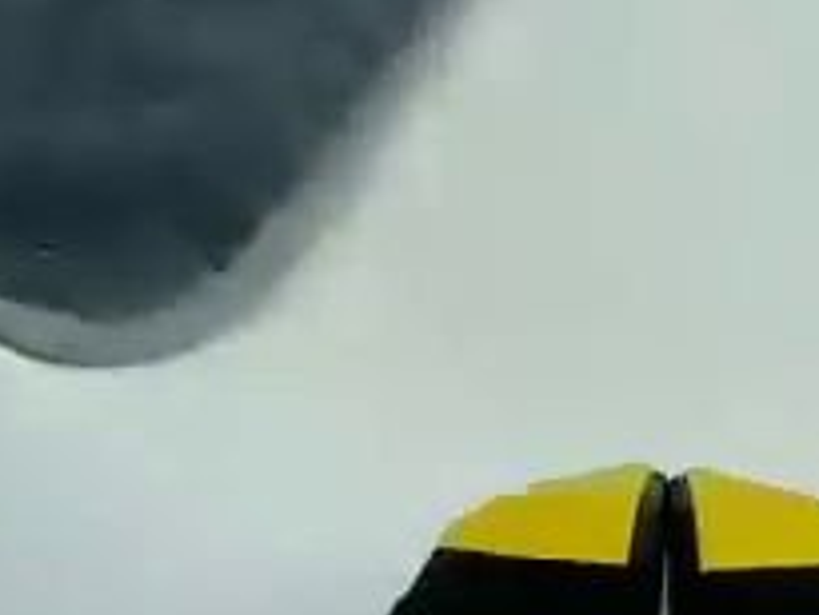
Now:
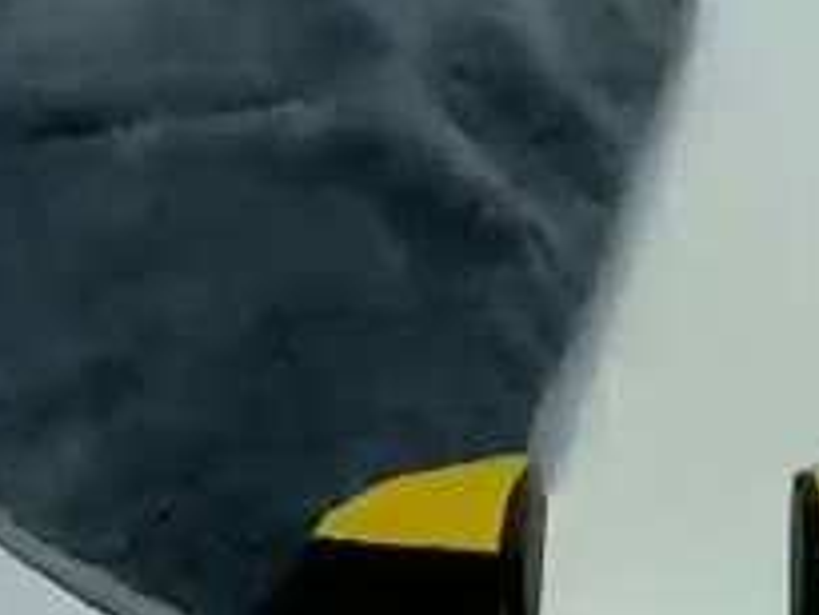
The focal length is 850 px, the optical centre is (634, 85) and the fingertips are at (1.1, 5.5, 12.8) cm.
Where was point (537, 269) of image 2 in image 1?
out of view
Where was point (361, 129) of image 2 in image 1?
out of view
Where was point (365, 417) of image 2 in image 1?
[185, 64]
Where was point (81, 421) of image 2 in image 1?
out of view
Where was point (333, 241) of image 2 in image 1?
out of view
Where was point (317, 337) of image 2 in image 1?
[151, 3]
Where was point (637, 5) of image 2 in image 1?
out of view
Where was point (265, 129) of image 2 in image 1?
out of view
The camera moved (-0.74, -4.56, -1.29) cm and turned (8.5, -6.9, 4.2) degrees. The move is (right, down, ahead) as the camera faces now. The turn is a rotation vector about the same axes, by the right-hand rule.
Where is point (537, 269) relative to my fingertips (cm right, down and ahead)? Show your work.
Same point in image 1: out of view, so can't triangulate
Estimated depth ~ 21.2 cm
Right of the camera = (x - centre x) * depth / focal length = (537 - 634) * 21.2 / 850 = -2.4 cm
Down from the camera = (y - centre y) * depth / focal length = (269 - 85) * 21.2 / 850 = 4.6 cm
From the fingertips = (right, down, depth) - fingertips = (-2.4, 4.6, 21.2) - (1.1, 5.5, 12.8) = (-3.5, -0.9, 8.4) cm
If I closed now, would that point be between the fingertips? no
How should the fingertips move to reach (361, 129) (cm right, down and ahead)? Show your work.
Same point in image 1: out of view, so can't triangulate
Estimated depth ~ 25.0 cm
Right of the camera ~ -8.3 cm
Down from the camera ~ 1.4 cm
From the fingertips = (right, down, depth) - fingertips = (-8.3, 1.4, 25.0) - (1.1, 5.5, 12.8) = (-9.4, -4.1, 12.2) cm
If I closed now, would that point be between the fingertips? no
